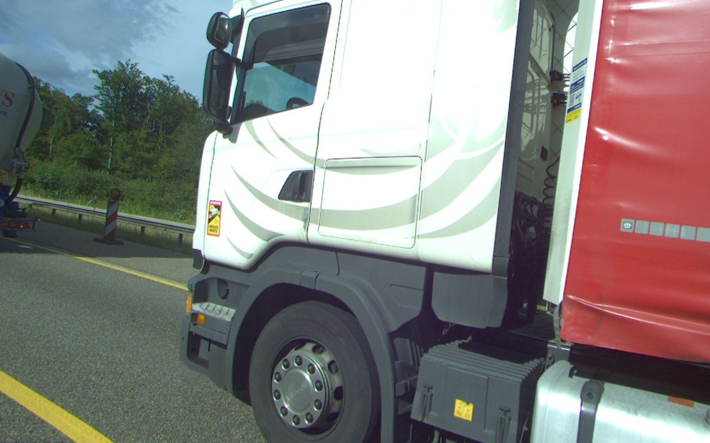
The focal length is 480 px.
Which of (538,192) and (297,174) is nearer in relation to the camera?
(538,192)

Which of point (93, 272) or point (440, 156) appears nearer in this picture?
point (440, 156)

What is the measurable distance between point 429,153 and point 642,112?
1.01m

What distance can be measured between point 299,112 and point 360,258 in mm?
990

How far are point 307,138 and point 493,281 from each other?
142cm

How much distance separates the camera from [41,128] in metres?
10.5

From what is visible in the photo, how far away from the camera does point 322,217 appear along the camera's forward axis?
2.89 m

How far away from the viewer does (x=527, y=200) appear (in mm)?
2145

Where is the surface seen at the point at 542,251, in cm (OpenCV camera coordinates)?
(86, 13, 214)

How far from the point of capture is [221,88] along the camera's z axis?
3.14 meters

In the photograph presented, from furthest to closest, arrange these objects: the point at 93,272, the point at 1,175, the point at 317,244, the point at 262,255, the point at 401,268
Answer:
the point at 1,175 → the point at 93,272 → the point at 262,255 → the point at 317,244 → the point at 401,268

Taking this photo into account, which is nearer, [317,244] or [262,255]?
[317,244]

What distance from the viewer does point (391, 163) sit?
262cm

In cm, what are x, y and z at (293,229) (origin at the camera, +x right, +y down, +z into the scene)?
(-37, 5, 301)

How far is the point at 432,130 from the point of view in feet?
8.23

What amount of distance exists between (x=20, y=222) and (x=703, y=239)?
11.4 meters

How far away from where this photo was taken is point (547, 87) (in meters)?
2.10

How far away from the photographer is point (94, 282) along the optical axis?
8001mm

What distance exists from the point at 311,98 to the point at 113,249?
38.1 feet

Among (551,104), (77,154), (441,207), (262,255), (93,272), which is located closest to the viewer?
(551,104)

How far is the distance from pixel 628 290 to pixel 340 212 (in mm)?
1550

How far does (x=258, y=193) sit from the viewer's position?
3.24 meters

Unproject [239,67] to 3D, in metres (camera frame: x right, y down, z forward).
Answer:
(-0.76, -0.98, 3.27)
